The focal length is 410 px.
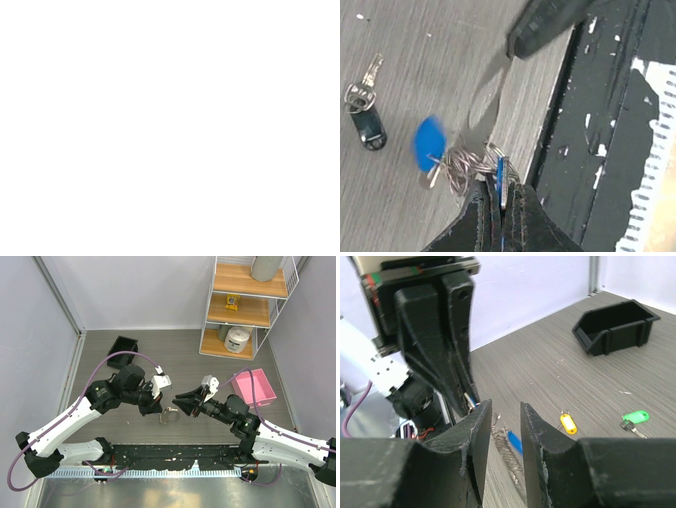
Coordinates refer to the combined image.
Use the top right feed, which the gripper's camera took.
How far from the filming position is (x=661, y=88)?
0.415 metres

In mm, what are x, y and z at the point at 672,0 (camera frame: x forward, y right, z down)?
(418, 169, -129)

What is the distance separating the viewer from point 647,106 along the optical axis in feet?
1.350

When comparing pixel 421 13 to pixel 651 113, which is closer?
pixel 421 13

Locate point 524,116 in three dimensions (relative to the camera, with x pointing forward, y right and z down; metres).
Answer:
(0.391, 0.015, -0.009)

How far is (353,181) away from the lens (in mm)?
361

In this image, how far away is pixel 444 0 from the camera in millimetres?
379

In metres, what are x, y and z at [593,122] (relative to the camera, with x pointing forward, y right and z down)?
(0.402, 0.085, -0.003)

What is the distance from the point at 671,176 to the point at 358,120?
31.1 cm

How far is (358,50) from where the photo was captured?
0.365 metres

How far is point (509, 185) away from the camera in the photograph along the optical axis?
0.432ft

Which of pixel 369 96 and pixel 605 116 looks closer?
pixel 369 96

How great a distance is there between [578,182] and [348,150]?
21.5 cm

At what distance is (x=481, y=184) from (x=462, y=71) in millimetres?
259

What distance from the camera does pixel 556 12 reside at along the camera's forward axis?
9.9cm

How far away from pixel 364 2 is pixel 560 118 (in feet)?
0.683

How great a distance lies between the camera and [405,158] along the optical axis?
370 millimetres

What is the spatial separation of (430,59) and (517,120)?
3.88 inches

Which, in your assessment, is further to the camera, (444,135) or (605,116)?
(605,116)

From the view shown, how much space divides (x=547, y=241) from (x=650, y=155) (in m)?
0.352

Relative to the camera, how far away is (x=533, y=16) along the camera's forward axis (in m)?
0.101
